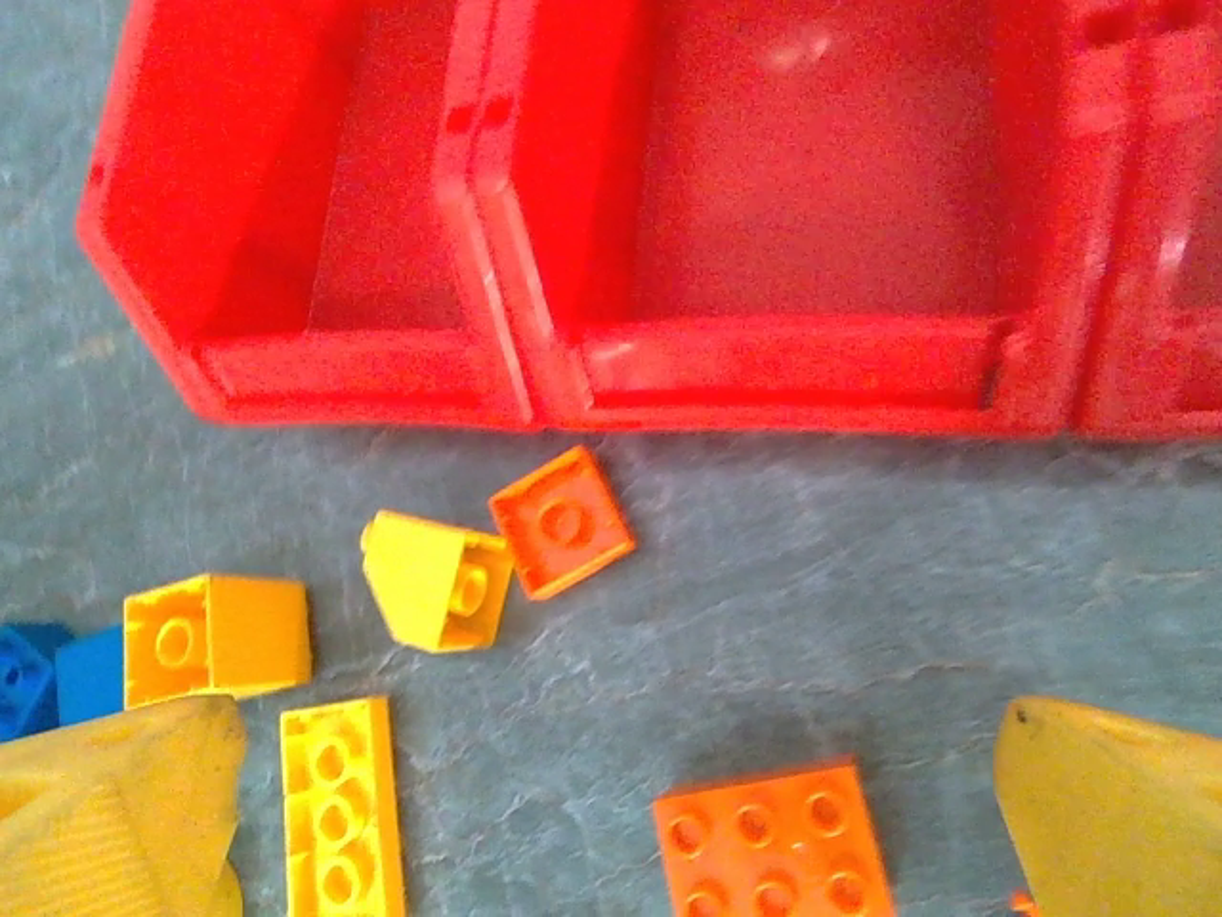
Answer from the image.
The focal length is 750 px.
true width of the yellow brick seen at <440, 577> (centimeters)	4.0
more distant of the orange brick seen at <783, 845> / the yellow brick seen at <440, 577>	yellow brick
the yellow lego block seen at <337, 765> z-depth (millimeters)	216
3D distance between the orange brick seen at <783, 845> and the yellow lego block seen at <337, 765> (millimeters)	130
